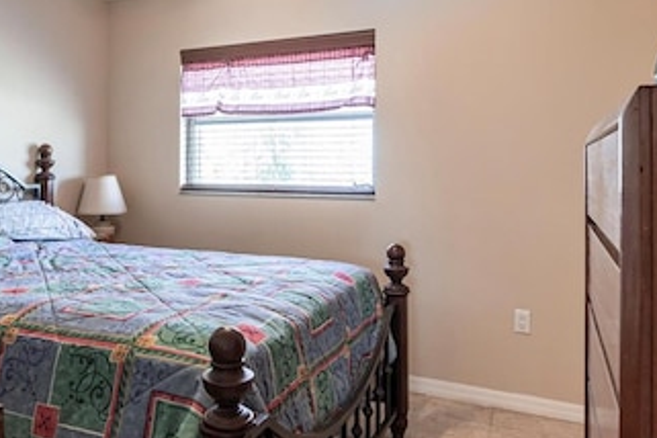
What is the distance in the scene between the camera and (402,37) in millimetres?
3484

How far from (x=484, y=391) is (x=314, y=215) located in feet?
4.30

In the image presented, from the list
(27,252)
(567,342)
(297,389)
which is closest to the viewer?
(297,389)

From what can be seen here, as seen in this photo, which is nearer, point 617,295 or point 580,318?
point 617,295

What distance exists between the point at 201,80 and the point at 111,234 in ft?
4.01

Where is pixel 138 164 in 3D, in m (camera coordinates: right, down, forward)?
(-1.39, -0.39, 4.20)

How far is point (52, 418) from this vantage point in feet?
5.39

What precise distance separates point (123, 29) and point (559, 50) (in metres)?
2.87

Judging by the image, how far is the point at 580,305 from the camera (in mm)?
3333

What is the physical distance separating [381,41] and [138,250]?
184cm

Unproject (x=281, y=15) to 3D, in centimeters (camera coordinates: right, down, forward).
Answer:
(-30, -130, 371)

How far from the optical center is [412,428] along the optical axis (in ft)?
10.5

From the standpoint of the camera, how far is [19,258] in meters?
2.73

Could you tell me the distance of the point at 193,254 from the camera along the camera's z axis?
10.1 feet

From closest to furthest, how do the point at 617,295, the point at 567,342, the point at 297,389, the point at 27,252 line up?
the point at 617,295
the point at 297,389
the point at 27,252
the point at 567,342

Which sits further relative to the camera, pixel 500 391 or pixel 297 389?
pixel 500 391

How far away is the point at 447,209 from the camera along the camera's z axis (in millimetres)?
3513

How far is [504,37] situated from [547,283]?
1.29 meters

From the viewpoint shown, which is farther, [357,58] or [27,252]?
[357,58]

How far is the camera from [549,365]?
11.3ft

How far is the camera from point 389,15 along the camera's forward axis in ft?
11.5

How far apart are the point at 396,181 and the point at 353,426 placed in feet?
4.93

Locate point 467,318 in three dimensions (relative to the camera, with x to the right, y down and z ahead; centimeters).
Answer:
(72, 51, 354)
